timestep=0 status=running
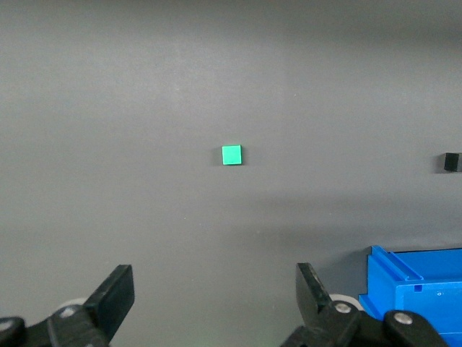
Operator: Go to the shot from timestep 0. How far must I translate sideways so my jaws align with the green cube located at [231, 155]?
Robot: right 0.6 cm
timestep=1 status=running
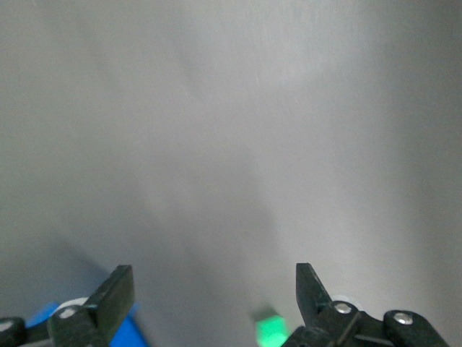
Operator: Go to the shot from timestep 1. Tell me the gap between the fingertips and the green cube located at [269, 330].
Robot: 28.6 cm
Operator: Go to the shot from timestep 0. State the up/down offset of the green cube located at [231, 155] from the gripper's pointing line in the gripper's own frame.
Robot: up 7.0 cm
